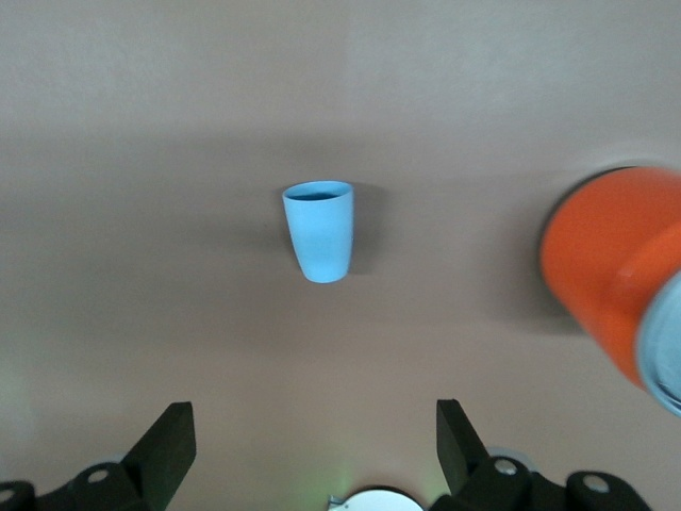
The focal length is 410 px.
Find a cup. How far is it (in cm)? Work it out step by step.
Position in the image: (320, 229)
Endpoints: (318, 181), (318, 282)
Size in the image = 282 − 181 = 101 px
True size ≈ 11.8 cm
Distance = focal length × true size / size in the image = 410 × 11.8 / 101 = 47.9 cm
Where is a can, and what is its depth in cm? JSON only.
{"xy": [600, 266], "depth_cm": 35.5}
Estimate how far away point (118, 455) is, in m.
0.72
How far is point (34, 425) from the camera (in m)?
0.72
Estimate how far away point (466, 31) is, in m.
0.41
